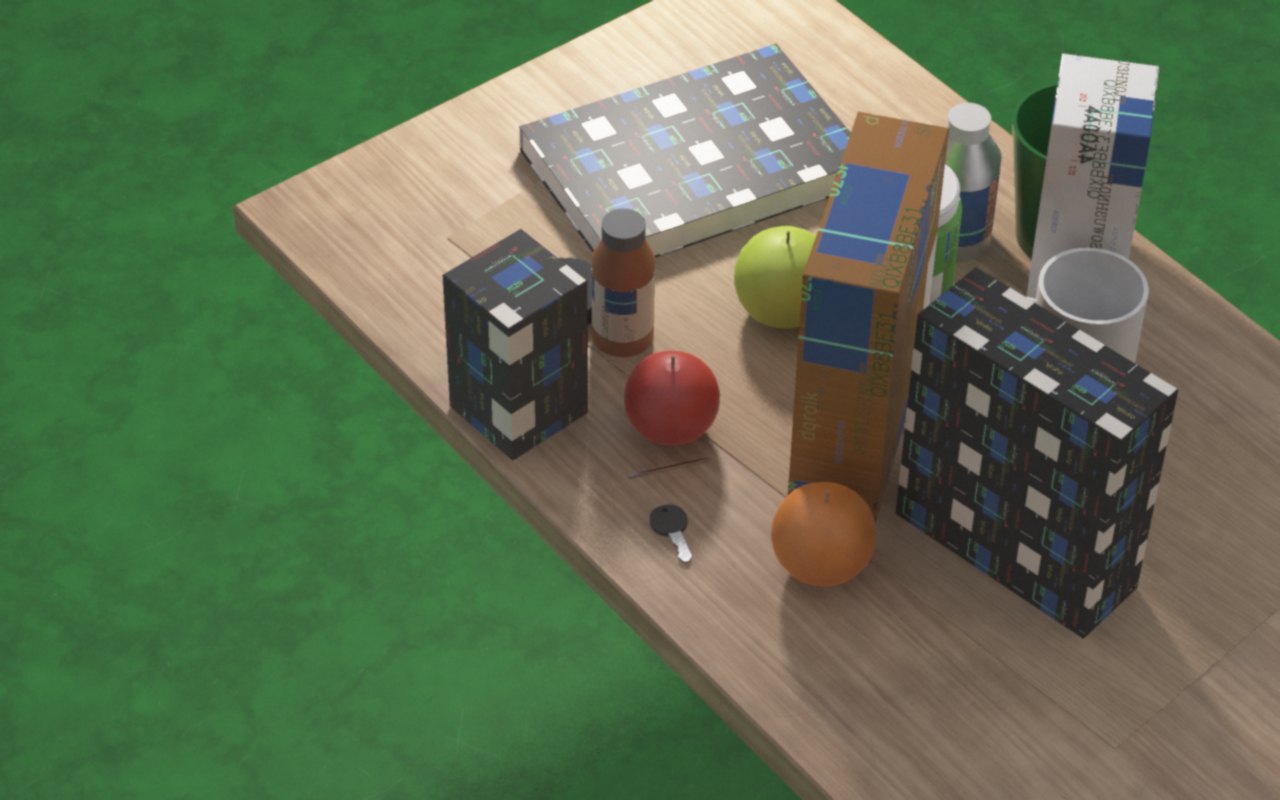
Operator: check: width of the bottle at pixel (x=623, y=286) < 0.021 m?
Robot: No
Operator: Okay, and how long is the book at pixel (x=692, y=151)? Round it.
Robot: 0.2 m
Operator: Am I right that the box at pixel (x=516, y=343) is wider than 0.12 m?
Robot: No
